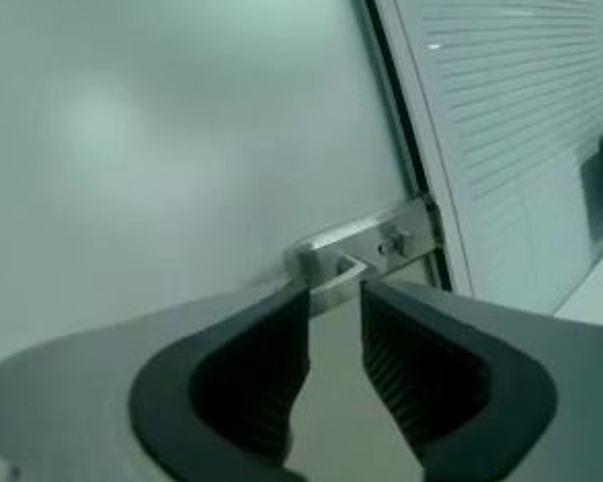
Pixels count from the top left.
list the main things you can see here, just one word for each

gripper, door, handle, lock, blinds

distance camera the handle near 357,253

13.0 in

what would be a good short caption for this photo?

gripper reaching for a door handle

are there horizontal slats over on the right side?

yes, there are

